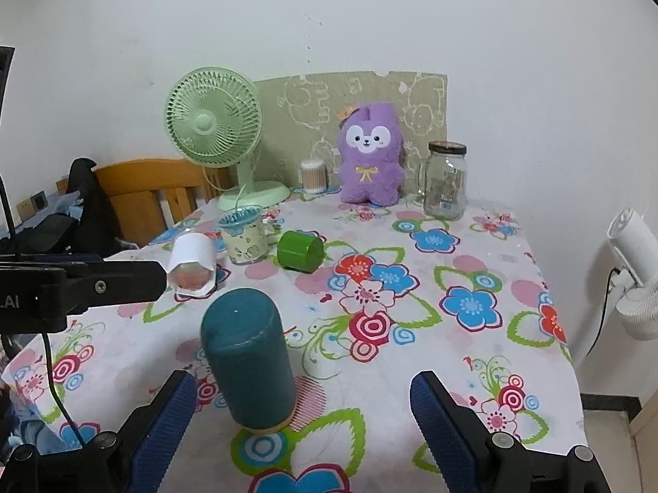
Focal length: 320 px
Is the breadth of the cup at (241, 227) smaller than 0.027 meters?

no

